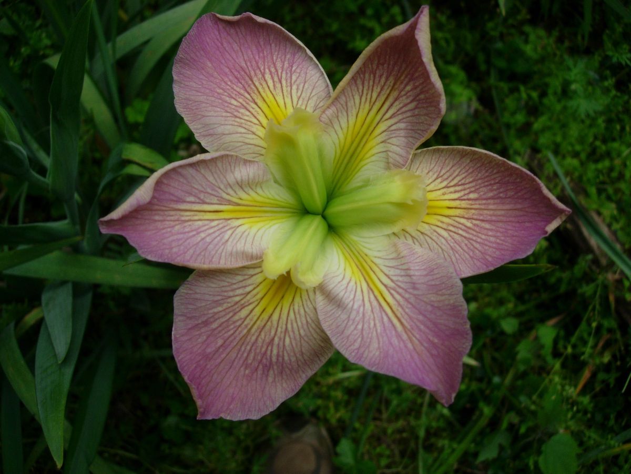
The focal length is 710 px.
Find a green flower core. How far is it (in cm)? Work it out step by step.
Position in the image: (325, 206)
Opposite edges: (264, 161), (414, 227)
Span in pixels = √((414 - 264)² + (227 - 161)²) = 164 px
Actual span ≈ 4.9 cm
Distance = focal length × actual span / span in pixels = 710 × 4.9 / 164 = 21.2 cm
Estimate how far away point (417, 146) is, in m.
0.208
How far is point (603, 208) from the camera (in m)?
0.325
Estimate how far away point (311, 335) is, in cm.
21.3
